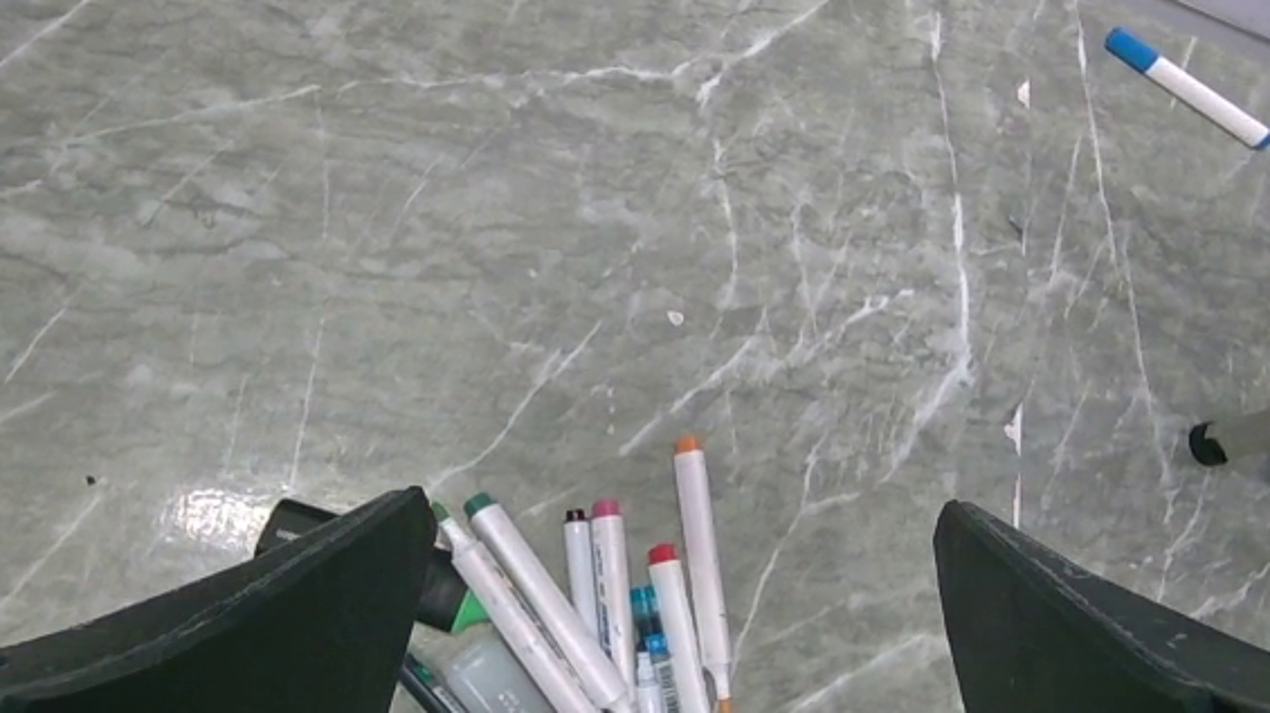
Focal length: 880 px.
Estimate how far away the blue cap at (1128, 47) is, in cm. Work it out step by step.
True size ≈ 3.2 cm
Edge pixels: (1108, 34), (1153, 64)
Size in the image = √((1153 - 1108)² + (64 - 34)²) = 54 px
Distance = focal length × true size / size in the image = 880 × 3.2 / 54 = 52.1 cm
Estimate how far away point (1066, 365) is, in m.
0.45
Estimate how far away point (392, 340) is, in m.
0.35
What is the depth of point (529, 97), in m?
0.39
